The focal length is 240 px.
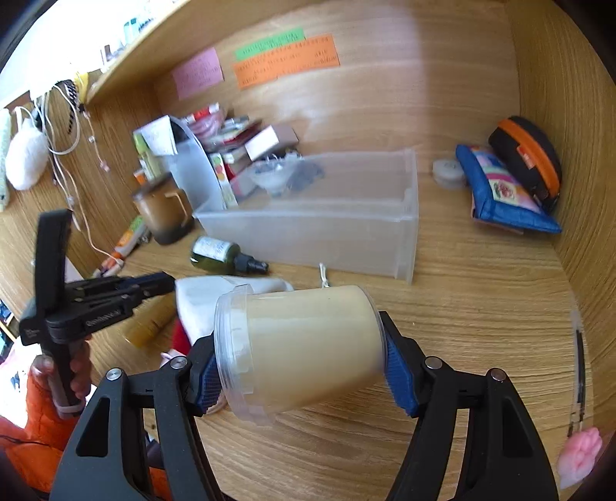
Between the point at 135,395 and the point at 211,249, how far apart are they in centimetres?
21.6

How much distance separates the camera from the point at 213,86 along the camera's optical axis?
38.8cm

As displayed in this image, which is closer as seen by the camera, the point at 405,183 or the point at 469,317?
the point at 469,317

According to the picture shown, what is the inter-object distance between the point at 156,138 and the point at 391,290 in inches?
18.04

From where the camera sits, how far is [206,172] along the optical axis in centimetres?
40.2

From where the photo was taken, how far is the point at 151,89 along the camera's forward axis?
0.405 m

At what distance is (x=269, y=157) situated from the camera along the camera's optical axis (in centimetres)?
40.4

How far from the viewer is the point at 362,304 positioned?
0.103 m

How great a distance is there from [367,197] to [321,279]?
0.539 ft

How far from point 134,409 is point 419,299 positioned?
0.219 metres

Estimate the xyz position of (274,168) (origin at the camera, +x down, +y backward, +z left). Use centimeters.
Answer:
(-14.5, -37.2, 5.0)

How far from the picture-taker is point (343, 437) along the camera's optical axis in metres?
0.127

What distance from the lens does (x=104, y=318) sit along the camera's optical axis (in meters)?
0.128

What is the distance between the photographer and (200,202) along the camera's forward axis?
0.460 m

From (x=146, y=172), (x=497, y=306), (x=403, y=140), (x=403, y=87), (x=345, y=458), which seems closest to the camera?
(x=345, y=458)

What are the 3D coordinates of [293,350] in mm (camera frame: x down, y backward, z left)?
(36, -87, 4)

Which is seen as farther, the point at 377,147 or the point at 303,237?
the point at 377,147

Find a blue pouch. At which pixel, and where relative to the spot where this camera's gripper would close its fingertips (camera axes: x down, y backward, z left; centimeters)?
(501, 193), offset (-10.8, -6.4, -22.1)
